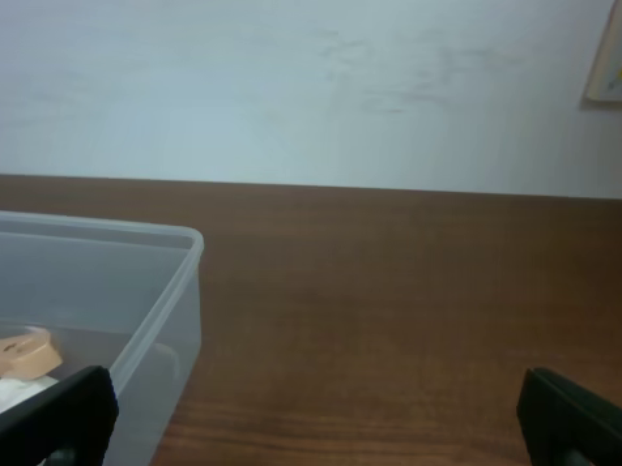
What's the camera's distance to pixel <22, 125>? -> 0.60 m from the camera.
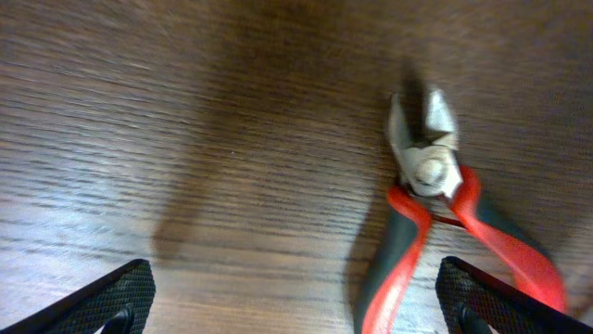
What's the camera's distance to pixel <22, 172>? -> 0.09 m from the camera.
